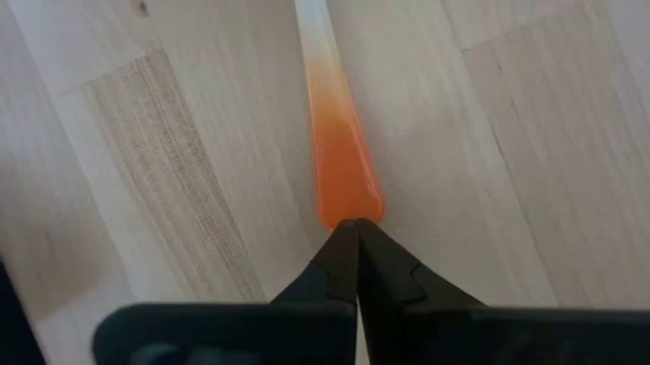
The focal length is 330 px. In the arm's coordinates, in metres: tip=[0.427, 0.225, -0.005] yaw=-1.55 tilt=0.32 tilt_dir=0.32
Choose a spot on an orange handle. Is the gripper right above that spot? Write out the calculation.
Orange handle: at (348, 207)
Where the gripper would land: (356, 237)
Error right in the image ≈ -0.003 m
Error up in the image ≈ 0.012 m
Image right, in the arm's axes = (cos(yaw), sin(yaw)) = (cos(-1.55), sin(-1.55)) = (0.021, -1.000)
Image up, in the arm's axes = (-sin(yaw), cos(yaw)) = (1.000, 0.021)
Move = error right * image right + error up * image up = -0.003 * (0.021, -1.000) + 0.012 * (1.000, 0.021) = (0.012, 0.003) m
New position = tip + move = (0.427, 0.225) + (0.012, 0.003) = (0.439, 0.228) m
Distance to move = sqrt(0.012^2 + 0.003^2) = 0.012 m
Lined up (within 0.02 m)? 0.012 < 0.02, so yes
